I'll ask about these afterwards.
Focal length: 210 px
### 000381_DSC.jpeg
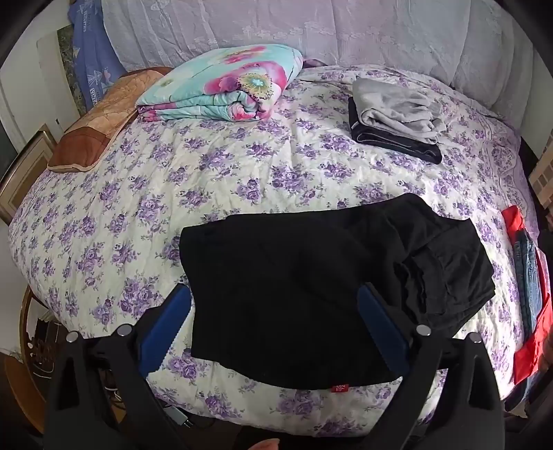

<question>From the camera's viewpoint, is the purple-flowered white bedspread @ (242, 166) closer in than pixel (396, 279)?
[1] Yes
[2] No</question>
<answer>2</answer>
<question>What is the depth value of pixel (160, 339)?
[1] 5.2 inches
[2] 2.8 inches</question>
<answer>2</answer>
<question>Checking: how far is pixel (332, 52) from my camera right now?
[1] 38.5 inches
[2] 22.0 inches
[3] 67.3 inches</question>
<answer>2</answer>
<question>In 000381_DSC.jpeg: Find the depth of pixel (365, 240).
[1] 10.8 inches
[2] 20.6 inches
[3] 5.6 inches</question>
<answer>1</answer>
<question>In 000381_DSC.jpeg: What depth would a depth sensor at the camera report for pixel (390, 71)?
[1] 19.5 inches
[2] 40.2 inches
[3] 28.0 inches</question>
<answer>1</answer>
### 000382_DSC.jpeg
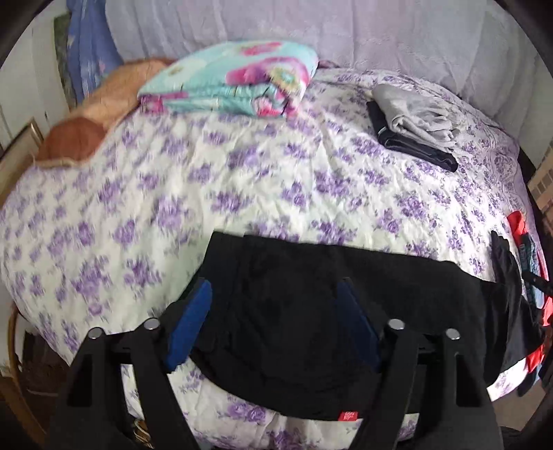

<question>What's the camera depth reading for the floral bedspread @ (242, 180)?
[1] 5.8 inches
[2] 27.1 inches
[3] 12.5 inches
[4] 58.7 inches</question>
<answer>3</answer>
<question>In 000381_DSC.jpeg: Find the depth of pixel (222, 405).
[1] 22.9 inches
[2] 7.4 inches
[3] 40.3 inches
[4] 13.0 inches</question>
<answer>2</answer>
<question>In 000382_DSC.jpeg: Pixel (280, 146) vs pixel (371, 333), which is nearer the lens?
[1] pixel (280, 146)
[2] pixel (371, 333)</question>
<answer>2</answer>
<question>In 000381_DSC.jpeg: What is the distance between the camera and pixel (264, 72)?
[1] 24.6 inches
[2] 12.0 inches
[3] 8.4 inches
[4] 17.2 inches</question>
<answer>4</answer>
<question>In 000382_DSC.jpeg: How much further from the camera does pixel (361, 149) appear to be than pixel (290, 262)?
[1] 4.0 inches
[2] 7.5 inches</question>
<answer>2</answer>
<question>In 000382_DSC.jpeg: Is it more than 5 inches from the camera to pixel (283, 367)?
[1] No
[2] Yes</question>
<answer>2</answer>
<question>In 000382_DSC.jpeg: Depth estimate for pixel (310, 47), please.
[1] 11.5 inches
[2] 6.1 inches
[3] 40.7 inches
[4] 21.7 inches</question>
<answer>4</answer>
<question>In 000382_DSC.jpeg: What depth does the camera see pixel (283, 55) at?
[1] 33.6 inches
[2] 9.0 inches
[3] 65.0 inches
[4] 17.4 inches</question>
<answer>4</answer>
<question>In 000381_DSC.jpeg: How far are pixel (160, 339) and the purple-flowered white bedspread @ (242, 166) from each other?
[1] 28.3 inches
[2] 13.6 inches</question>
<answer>2</answer>
